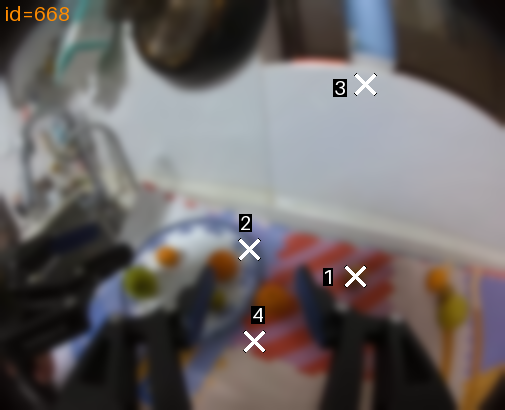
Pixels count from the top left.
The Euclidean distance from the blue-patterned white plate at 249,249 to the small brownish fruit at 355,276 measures 152 mm.
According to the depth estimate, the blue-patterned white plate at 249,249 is 280 mm from the camera.
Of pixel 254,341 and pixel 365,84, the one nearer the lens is pixel 365,84.
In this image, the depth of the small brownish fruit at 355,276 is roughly 214 mm.
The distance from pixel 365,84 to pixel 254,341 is 307 mm.
